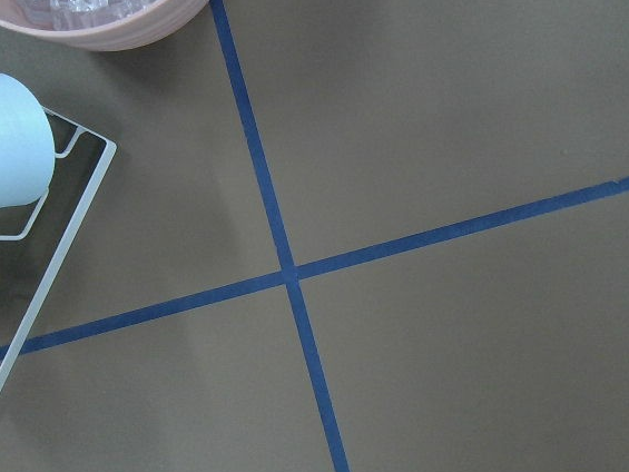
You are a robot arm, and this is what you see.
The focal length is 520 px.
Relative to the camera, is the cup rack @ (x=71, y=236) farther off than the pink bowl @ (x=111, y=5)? yes
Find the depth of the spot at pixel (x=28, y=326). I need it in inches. around 14.5 in
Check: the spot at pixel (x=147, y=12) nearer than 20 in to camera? yes
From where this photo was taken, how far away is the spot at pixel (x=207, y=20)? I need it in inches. around 14.7 in
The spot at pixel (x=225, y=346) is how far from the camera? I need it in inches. around 14.4 in
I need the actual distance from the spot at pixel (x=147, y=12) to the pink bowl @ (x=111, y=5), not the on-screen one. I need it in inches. around 2.1 in
